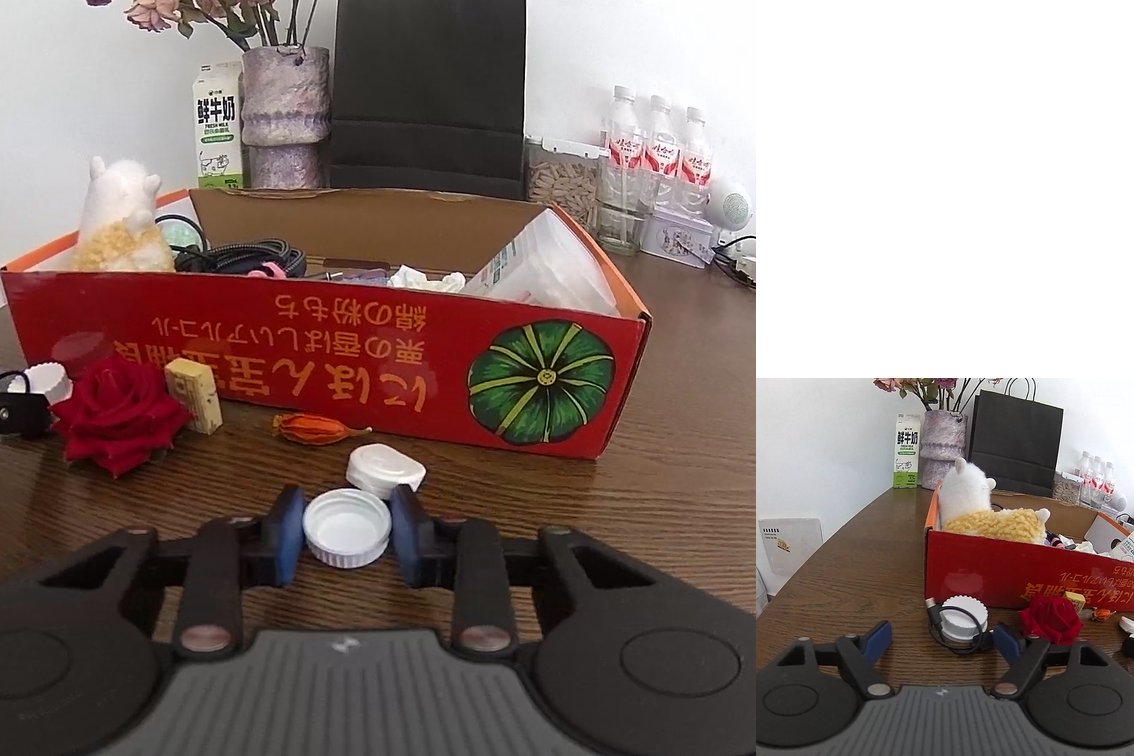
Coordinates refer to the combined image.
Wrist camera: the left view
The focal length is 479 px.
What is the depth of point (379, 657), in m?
0.053
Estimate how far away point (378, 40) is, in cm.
50.7
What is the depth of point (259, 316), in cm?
19.1
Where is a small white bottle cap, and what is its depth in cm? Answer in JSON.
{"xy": [347, 529], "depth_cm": 13.6}
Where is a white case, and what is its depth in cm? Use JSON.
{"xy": [386, 468], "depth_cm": 17.6}
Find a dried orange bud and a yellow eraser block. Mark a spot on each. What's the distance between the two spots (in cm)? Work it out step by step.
Dried orange bud: pixel (315, 429), depth ~ 20.2 cm
Yellow eraser block: pixel (196, 397), depth ~ 20.2 cm
Gap across the image ~ 5.4 cm
Depth gap = 20.2 - 20.2 = 0.0 cm
Distance = sqrt(gap across the image**2 + depth gap**2) = sqrt(5.4**2 + 0.0**2) = 5.4 cm
